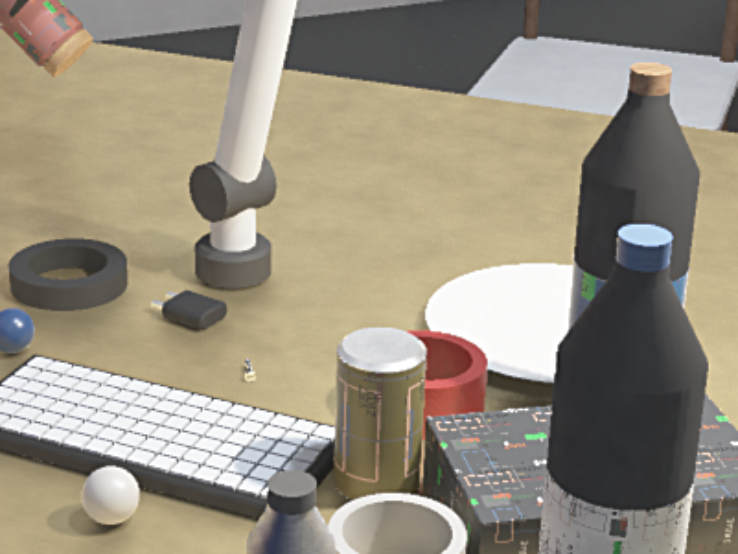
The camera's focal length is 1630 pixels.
How far off is the keyboard located at 146,433 from whoever took this picture (centimetres)? Reply in plain English.
Answer:
128 centimeters, roughly.
From where this photo was taken, how far away is the spot at 680,508 (centimetres)? Reply in plain English.
Answer:
About 97 centimeters.
Given the bottle located at 619,488 and the spot at 43,264, return the one farther from the camera. Reply in plain English.
Answer:
Looks like the spot at 43,264.
